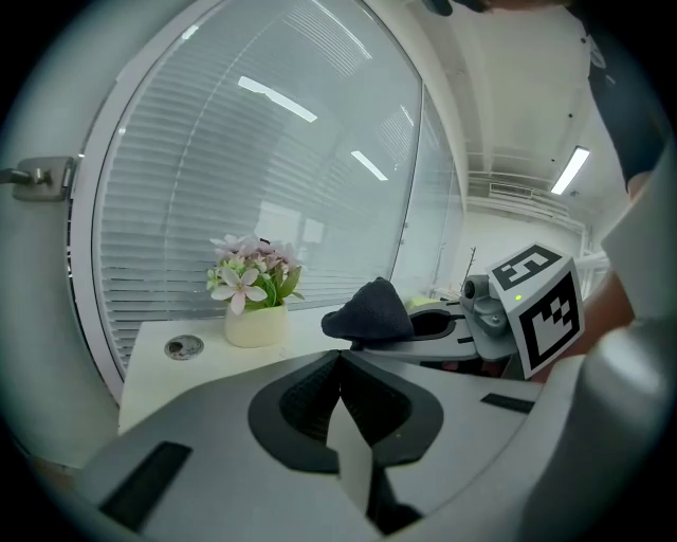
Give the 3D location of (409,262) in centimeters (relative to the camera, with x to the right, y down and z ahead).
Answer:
(46.5, -6.4, 98.2)

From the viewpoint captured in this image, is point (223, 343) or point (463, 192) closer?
point (223, 343)

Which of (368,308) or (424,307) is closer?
(368,308)

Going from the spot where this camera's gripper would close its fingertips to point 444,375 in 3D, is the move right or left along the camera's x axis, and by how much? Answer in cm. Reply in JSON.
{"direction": "right", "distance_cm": 4.1}

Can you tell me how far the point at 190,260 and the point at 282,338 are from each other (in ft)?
0.820

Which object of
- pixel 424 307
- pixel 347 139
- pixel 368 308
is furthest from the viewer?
pixel 347 139

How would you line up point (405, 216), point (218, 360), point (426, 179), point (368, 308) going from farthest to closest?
point (426, 179) → point (405, 216) → point (218, 360) → point (368, 308)

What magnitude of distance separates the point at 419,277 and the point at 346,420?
1.265m

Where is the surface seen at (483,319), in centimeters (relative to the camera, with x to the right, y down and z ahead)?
(12.0, 3.9, 10.2)

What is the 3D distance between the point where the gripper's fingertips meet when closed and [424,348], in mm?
63

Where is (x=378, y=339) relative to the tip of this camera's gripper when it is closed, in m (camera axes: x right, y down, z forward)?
(0.028, 0.008, 0.026)

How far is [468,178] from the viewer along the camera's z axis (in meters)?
2.195

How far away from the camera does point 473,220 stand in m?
2.454

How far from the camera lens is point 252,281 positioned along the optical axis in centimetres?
20.3

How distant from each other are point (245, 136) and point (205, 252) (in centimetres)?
26.6

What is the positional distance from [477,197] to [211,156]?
3741mm

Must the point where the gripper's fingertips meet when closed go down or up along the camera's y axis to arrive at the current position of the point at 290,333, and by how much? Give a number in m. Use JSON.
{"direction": "down", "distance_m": 0.084}

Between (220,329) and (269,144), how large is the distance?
0.421 m

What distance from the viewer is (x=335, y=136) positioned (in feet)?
1.316

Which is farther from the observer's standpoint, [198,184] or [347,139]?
[347,139]

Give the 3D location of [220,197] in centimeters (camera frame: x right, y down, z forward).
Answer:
(-24.2, -15.4, 26.8)

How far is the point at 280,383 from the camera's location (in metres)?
0.061

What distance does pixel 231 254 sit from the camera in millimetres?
214

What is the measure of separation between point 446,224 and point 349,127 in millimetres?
1646

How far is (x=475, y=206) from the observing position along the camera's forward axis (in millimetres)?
2408

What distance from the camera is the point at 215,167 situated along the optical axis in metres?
0.240

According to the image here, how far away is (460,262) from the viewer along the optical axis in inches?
101.96
